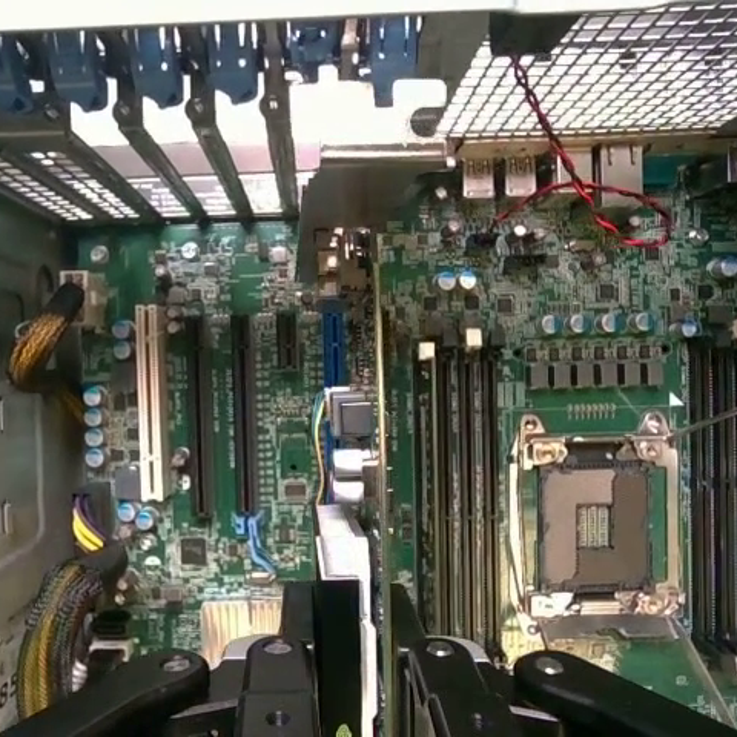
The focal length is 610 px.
The empty CPU socket — depth? Answer in a sentence. -> I'd say 272mm.
Estimate the empty CPU socket's real width, not how big it looks in the image. Answer in a sentence. -> My estimate is 48mm.
